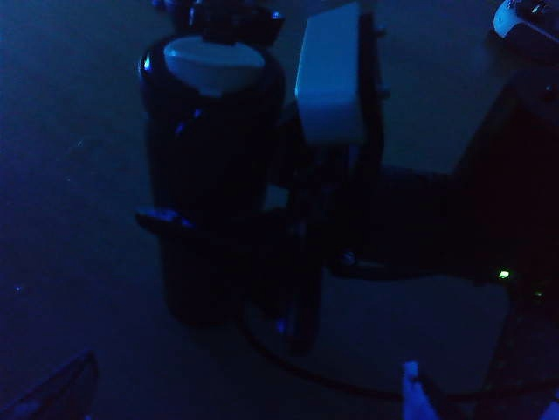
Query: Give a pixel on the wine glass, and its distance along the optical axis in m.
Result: Not in frame.
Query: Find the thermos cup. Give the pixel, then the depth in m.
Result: (214,131), 0.17 m
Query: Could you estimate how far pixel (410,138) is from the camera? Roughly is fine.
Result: 0.50 m.
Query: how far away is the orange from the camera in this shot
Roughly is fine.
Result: Can't see any orange.
